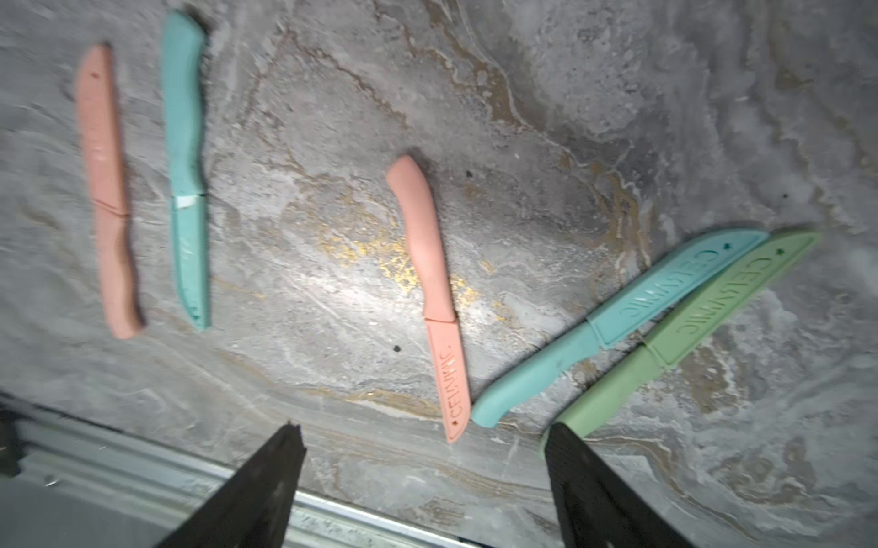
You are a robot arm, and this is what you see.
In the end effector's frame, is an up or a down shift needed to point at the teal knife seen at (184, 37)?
up
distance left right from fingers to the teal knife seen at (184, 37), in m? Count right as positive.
-0.122
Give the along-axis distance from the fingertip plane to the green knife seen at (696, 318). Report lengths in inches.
2.8
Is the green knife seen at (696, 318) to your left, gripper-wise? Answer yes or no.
No
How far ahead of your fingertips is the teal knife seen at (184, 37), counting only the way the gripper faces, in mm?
122
